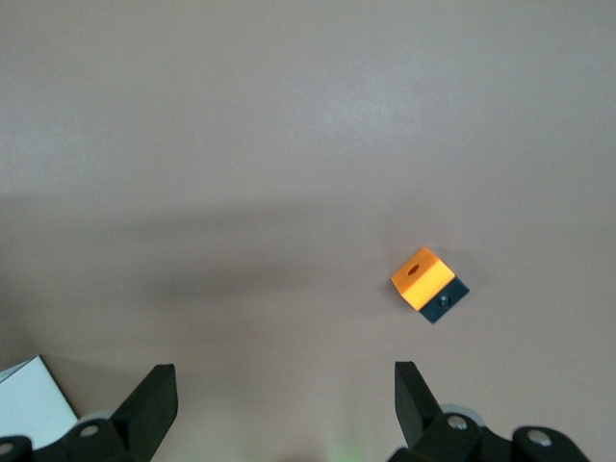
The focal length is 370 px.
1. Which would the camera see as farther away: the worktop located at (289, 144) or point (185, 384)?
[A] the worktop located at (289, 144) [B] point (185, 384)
[B] point (185, 384)
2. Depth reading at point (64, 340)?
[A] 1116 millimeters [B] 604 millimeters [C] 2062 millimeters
[B] 604 millimeters
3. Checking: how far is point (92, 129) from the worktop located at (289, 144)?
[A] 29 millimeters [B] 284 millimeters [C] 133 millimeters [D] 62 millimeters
[B] 284 millimeters
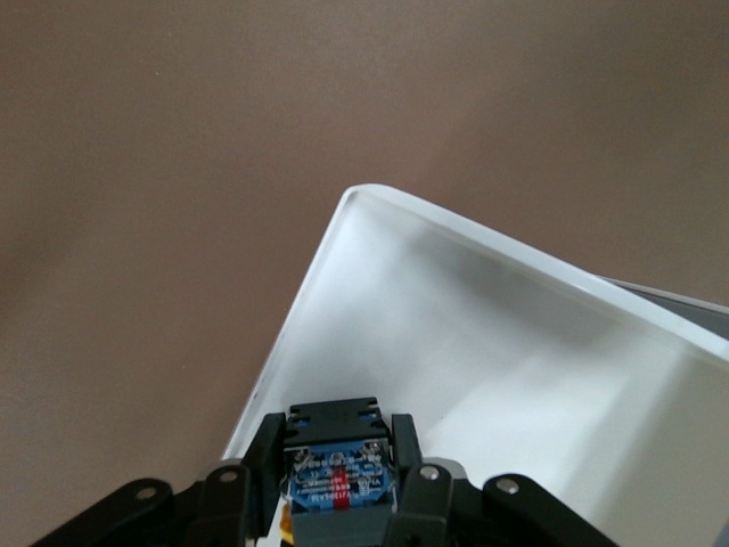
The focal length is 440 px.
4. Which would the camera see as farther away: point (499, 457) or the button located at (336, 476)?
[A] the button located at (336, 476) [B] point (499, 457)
[B] point (499, 457)
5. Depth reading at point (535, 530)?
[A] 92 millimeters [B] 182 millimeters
[A] 92 millimeters
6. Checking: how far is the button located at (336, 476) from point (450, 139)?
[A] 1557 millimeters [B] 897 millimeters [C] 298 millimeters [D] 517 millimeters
[C] 298 millimeters
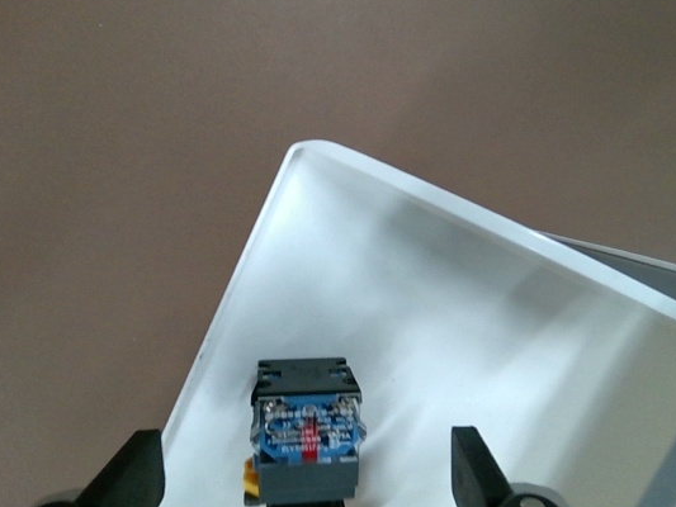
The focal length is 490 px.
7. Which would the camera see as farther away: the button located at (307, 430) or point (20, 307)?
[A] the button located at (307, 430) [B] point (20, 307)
[B] point (20, 307)
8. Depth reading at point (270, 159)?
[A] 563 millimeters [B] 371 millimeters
[B] 371 millimeters
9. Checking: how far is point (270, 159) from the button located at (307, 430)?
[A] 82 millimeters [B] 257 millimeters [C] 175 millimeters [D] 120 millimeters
[B] 257 millimeters
